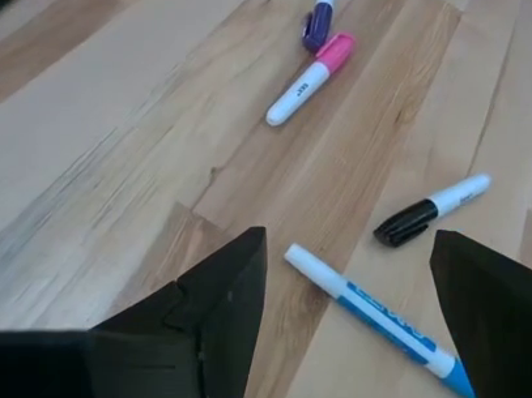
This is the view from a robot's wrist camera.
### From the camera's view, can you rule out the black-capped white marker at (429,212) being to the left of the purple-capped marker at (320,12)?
yes

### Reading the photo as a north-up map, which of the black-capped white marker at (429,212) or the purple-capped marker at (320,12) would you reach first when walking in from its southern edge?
the black-capped white marker

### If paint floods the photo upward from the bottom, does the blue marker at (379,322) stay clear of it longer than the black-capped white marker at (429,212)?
no

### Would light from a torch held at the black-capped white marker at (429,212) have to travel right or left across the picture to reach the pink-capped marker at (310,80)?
left

